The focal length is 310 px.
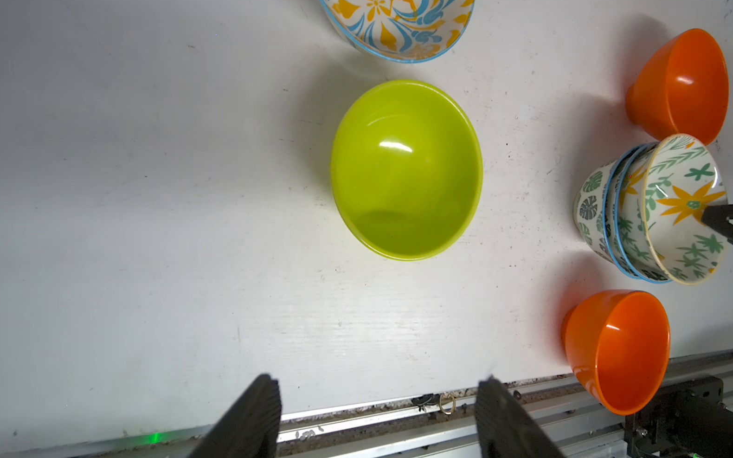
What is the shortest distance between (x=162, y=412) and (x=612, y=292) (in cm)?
39.5

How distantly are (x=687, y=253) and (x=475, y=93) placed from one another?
248 mm

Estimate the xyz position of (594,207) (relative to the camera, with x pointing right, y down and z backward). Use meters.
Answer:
(0.214, -0.019, -0.282)

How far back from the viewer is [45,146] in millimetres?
193

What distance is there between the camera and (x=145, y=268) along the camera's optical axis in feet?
0.702

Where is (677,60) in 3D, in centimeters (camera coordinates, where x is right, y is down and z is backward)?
(34.0, -17.3, -31.5)

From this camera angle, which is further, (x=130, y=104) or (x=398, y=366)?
(x=398, y=366)

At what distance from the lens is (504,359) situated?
313 mm

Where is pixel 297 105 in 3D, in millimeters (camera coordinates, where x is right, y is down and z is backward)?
(-52, -87, -234)

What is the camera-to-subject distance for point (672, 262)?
0.286 meters

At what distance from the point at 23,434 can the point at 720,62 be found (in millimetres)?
657

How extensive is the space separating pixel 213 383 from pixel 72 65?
0.210 m

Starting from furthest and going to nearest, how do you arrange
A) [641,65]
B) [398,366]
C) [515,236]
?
1. [641,65]
2. [515,236]
3. [398,366]

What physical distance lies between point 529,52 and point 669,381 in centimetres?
43.8

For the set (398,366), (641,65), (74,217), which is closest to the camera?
(74,217)

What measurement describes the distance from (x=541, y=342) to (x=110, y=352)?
1.217ft

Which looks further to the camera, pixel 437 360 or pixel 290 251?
pixel 437 360

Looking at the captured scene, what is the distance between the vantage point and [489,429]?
8.7cm

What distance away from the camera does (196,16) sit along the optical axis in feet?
0.687

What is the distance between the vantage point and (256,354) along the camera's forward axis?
0.240 m

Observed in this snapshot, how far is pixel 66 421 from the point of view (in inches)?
8.22

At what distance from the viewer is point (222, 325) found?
0.758ft

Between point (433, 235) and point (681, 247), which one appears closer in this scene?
point (433, 235)
